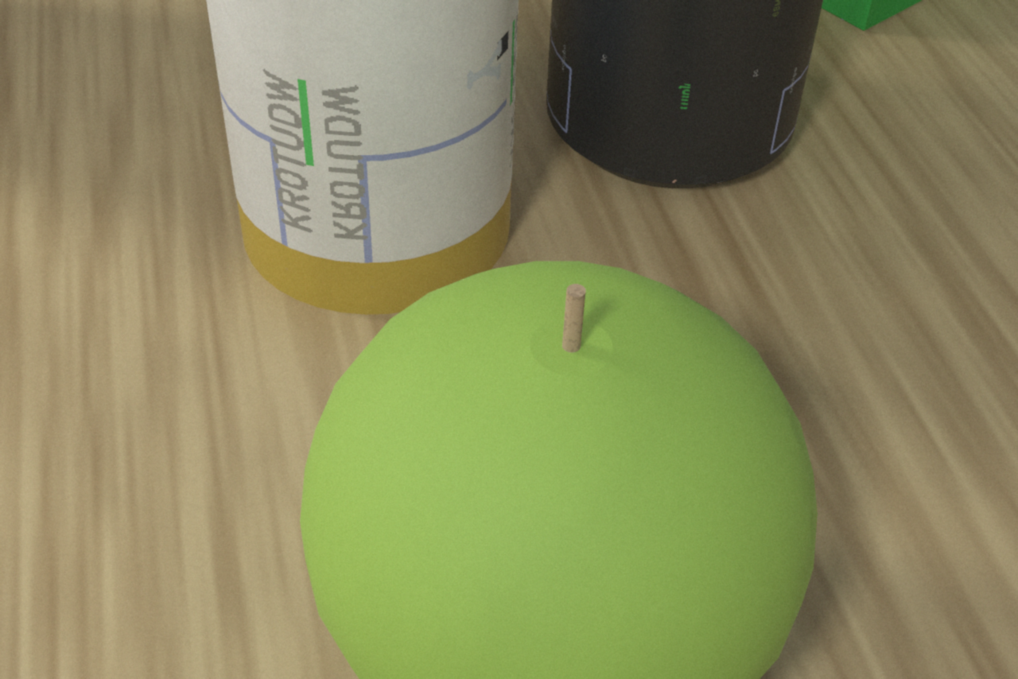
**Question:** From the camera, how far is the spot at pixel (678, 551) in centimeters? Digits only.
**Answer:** 16.7

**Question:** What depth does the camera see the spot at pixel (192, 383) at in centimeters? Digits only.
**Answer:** 26.8

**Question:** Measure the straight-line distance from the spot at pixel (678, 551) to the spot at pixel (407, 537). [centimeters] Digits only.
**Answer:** 3.5

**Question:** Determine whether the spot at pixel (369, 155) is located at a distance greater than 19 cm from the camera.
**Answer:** Yes

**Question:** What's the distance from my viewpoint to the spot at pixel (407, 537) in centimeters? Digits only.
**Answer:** 17.0

